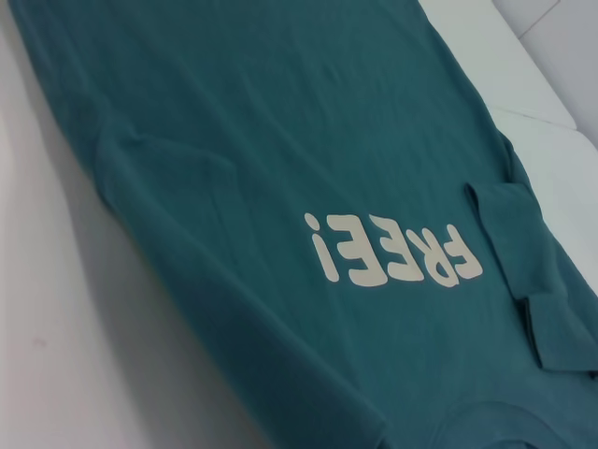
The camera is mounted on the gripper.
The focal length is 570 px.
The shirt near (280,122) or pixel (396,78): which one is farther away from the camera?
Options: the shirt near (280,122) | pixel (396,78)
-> pixel (396,78)
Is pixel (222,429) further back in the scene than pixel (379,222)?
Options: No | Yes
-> No
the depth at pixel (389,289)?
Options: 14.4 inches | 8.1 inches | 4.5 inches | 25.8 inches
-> 14.4 inches
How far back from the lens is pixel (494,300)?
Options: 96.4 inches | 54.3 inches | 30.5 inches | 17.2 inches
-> 17.2 inches
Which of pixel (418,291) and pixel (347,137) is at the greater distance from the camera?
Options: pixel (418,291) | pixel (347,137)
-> pixel (347,137)
